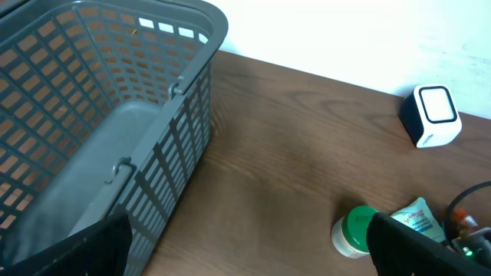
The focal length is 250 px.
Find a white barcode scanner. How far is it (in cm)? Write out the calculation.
Pixel: (428, 114)
Endpoints: (418, 85), (440, 145)
Size in the image = sqrt((440 - 418)^2 + (145 - 85)^2) = 64 px
Actual size: about 14.1 cm
Distance = focal length * actual size / size in the image = 250 * 14.1 / 64 = 55.1 cm
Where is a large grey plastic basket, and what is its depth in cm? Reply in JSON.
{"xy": [104, 60], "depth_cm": 45.6}
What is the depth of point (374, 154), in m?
0.544
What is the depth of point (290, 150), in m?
0.543
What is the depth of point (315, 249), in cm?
43.6
